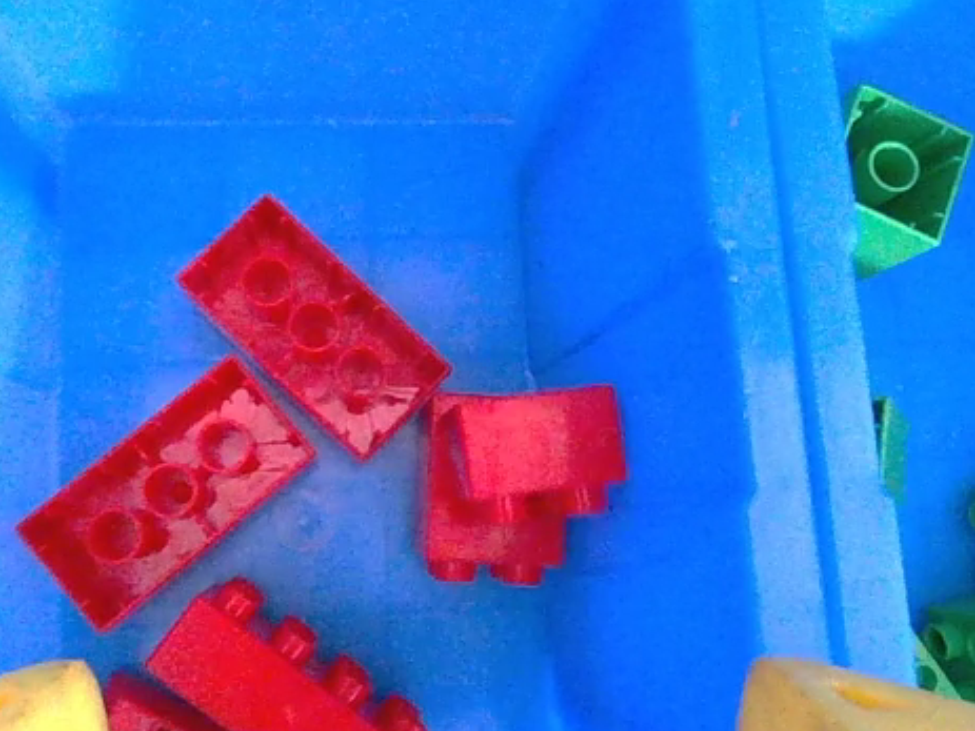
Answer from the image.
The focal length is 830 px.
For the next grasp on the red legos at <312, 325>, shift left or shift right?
Left.

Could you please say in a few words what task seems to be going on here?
Sorting toy bricks by colour

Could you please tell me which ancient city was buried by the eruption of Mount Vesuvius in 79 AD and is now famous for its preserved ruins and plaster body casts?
Pompeii

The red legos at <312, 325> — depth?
8.1 inches.

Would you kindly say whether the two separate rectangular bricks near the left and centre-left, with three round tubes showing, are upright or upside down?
Upside down

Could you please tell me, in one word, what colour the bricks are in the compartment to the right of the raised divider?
Green

